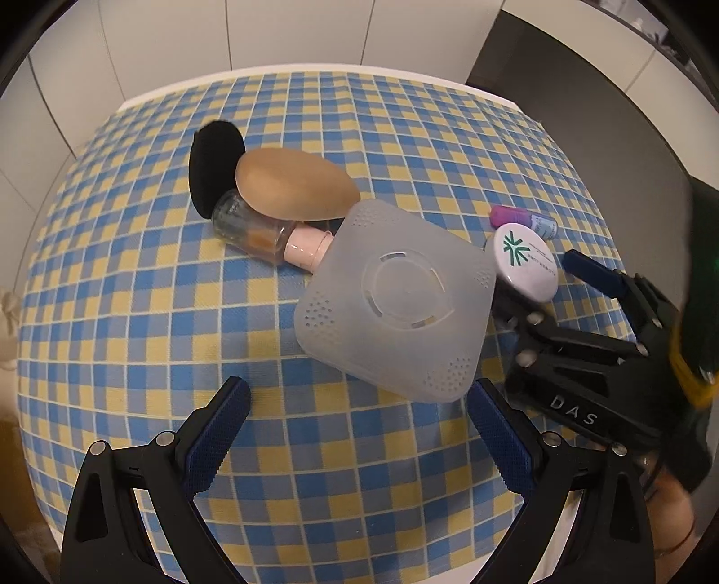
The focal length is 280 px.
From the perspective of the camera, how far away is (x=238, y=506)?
0.09 meters

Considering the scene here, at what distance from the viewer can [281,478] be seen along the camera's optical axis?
0.10 meters

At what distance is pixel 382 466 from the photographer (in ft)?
0.36

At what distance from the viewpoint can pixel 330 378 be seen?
0.12m

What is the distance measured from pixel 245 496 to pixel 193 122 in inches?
10.33

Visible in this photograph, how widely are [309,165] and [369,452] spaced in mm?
135

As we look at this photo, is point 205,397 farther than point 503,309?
No

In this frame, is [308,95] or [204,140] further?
[308,95]

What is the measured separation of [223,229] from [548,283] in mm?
186

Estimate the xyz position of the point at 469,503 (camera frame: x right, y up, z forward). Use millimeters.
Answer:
(58, -105, 108)

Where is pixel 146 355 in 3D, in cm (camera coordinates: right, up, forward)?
(-10.6, -2.6, 10.7)

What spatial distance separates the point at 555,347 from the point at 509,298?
0.04 m

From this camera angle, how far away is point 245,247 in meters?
0.12

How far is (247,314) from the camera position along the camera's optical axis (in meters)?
0.12

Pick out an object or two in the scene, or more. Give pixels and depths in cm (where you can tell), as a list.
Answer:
- black puff [216,166]
- tan sponge [292,189]: 10.8 cm
- pink cap [305,248]: 11.9 cm
- blue-and-yellow checked cloth [135,315]: 11.2 cm
- frosted square box [396,301]: 11.3 cm

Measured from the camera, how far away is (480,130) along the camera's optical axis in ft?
0.69

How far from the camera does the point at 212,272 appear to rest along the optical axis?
127 millimetres

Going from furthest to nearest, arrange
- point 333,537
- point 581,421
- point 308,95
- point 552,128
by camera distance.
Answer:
point 552,128 > point 308,95 > point 333,537 > point 581,421
